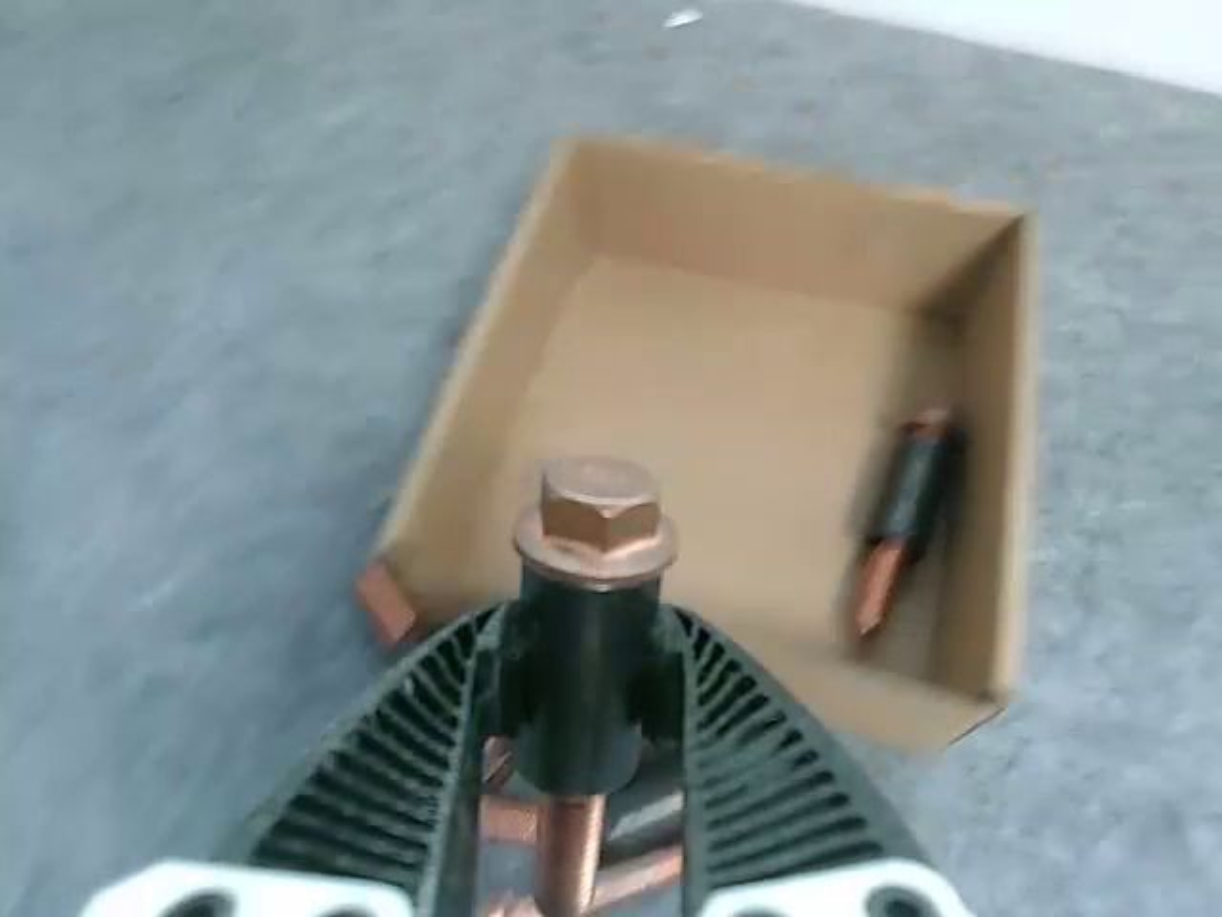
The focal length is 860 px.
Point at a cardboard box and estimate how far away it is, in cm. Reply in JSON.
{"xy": [722, 323], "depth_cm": 30.4}
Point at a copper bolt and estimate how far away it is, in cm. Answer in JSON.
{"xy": [566, 841], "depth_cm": 12.5}
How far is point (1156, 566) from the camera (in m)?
0.26
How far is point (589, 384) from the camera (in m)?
0.29
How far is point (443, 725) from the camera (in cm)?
9.8
